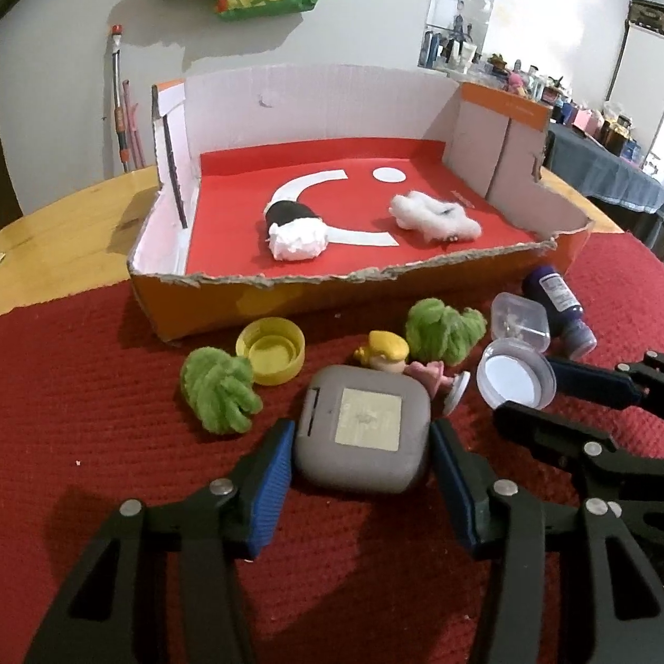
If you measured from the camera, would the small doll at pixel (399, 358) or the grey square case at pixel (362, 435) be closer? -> The grey square case.
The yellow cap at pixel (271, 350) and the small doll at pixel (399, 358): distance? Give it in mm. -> 58 millimeters.
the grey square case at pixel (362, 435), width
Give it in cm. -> 4.6 centimeters.
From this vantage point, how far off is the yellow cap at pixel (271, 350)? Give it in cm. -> 14.3 centimeters.
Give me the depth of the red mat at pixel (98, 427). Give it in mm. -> 110 millimeters.
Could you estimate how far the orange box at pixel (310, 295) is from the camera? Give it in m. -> 0.135 meters.
